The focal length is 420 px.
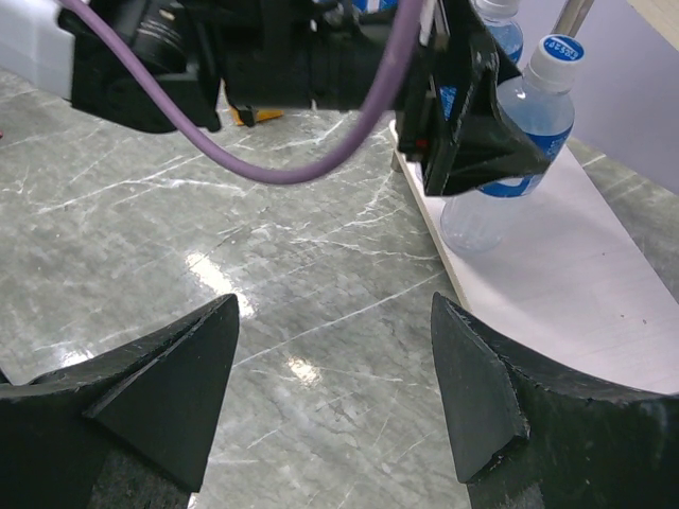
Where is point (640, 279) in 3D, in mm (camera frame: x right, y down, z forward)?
(291, 27, 410)

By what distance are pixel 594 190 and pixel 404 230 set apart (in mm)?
217

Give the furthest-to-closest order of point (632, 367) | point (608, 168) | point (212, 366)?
point (608, 168) > point (632, 367) > point (212, 366)

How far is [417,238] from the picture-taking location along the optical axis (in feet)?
1.646

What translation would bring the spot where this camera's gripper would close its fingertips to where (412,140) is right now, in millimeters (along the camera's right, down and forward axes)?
(46, -88, 111)

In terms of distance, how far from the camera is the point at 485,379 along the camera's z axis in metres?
0.086

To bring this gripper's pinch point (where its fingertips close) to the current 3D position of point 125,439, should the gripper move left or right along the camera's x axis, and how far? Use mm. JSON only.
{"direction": "left", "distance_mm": 35}

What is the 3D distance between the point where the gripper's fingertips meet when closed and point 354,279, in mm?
323

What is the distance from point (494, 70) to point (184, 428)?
0.630 ft

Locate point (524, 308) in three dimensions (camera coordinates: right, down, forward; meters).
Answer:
(0.167, 0.052, 0.391)

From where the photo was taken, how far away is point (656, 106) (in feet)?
1.655

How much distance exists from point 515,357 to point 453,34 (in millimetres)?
184

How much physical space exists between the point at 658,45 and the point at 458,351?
54.7 centimetres

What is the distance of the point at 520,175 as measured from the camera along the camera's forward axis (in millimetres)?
276

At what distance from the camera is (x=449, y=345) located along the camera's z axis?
0.118m

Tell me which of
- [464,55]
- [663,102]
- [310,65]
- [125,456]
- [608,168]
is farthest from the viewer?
[608,168]

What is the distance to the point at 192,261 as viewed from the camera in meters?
0.477

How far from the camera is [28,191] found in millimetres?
521

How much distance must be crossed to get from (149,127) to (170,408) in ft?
0.670

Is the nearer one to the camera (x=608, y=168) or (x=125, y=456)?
(x=125, y=456)

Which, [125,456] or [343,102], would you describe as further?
[343,102]

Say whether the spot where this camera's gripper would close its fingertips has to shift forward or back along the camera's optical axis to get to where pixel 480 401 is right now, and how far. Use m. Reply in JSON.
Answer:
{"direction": "back", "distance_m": 0.060}

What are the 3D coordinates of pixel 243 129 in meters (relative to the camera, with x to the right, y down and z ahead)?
(-0.145, -0.172, 0.583)

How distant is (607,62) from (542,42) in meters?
0.342

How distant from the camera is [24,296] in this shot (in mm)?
451

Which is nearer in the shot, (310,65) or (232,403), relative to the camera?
(310,65)

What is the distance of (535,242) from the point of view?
0.428 meters
